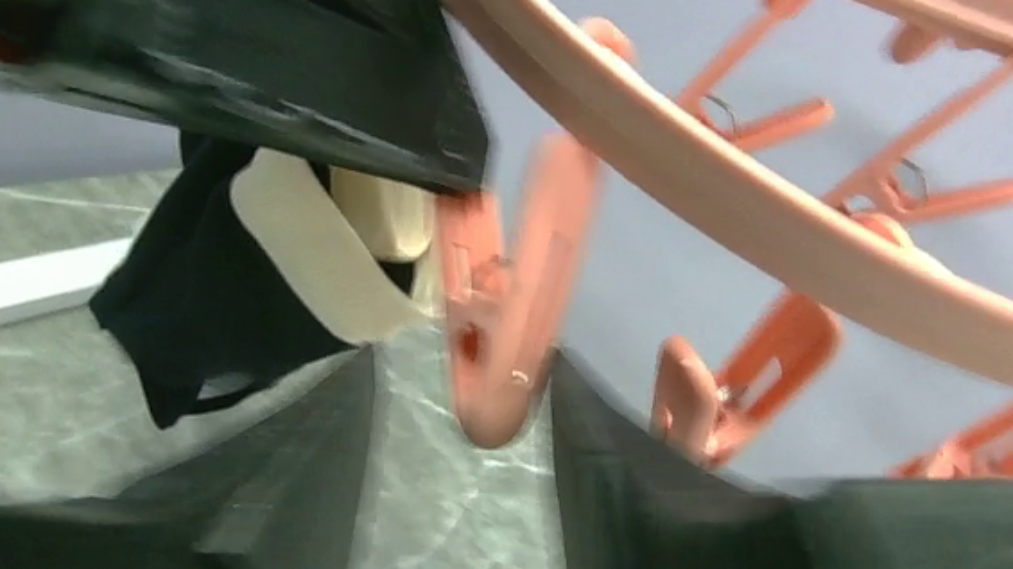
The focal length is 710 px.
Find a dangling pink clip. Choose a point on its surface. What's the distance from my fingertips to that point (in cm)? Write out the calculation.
Where the fingertips would meet: pixel (457, 362), depth ≈ 14.9 cm
Dangling pink clip: pixel (502, 304), depth ≈ 13.0 cm
Forward = object depth - fingertip depth = 13.0 - 14.9 = -1.9 cm
Right of the fingertips ≈ 0.9 cm
Down from the fingertips ≈ -1.3 cm
Distance = √(forward² + right² + down²) = √((-1.9)² + 0.9² + (-1.3)²) = 2.5 cm
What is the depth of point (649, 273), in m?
0.592
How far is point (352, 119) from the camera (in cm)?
11.7
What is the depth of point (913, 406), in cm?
47.5
